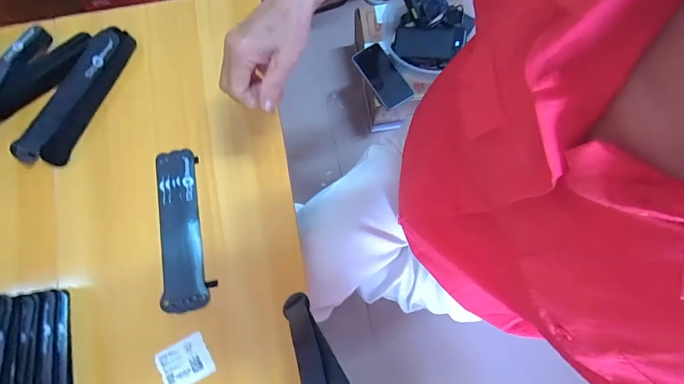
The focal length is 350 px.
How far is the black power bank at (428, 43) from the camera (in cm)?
78.6
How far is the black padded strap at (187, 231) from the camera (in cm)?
44.0
